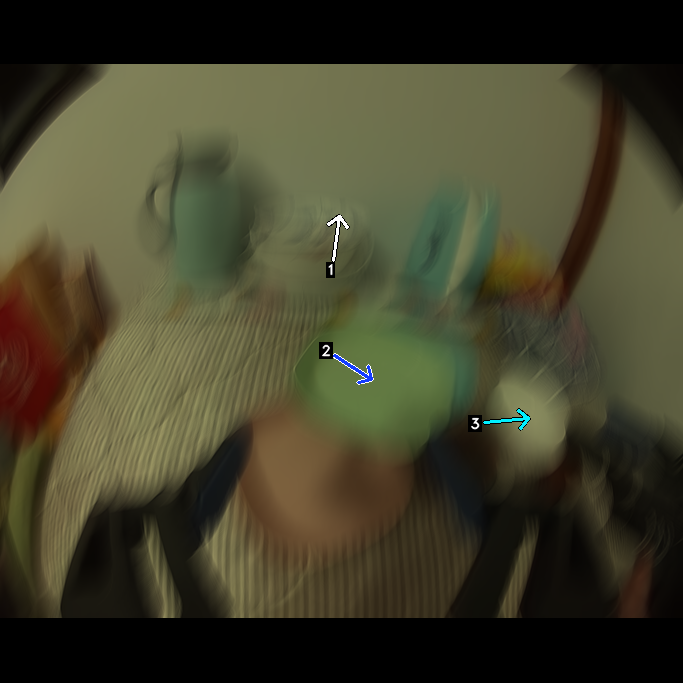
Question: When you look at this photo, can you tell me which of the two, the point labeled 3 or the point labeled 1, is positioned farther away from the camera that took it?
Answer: point labeled 1

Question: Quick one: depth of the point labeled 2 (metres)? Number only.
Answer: 0.259

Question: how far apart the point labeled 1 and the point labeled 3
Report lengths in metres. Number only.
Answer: 0.436

